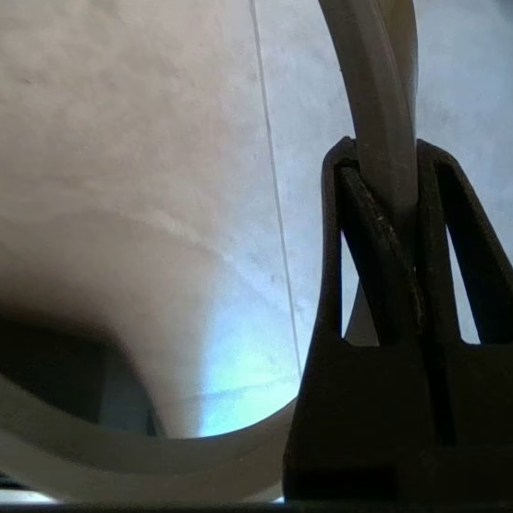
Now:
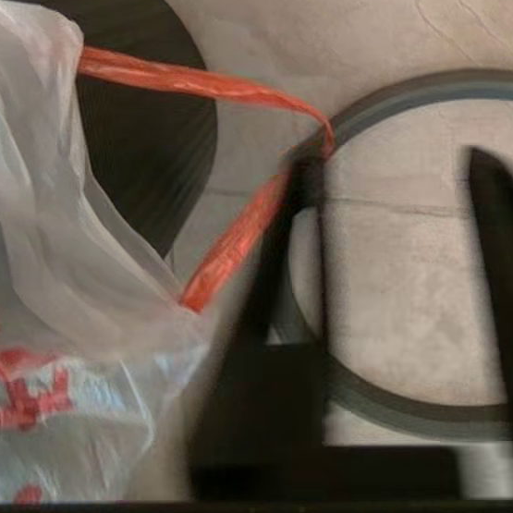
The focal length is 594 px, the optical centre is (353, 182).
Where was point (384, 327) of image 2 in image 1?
[47, 15]
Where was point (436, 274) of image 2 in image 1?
out of view
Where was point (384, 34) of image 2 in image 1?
out of view
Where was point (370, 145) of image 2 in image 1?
out of view
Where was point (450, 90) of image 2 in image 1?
out of view
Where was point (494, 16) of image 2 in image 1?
out of view
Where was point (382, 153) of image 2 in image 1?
out of view
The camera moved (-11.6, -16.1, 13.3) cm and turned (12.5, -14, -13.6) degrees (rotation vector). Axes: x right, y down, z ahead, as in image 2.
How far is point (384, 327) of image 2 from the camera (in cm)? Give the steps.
Match in image 1: (47, 15)
Lens distortion: small
With the camera's turn undone = (47, 15) rotated by (-12.5, 14, 13.6) degrees = (248, 113)
Disparity in y = 113 - 327 = -214 px
Pixels from centre = 113 - 182 = -69 px
Depth = (focal length * move down - pixels from centre * move ahead) / disparity = (594 * (-16.1) - (-69) * 13.3) / (-214) = (-9563.4 - (-917.7)) / (-214) = -8645.7 / (-214) = 40.4 cm
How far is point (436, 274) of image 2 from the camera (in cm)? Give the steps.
Match in image 1: out of view, so can't triangulate
Depth: about 37.8 cm
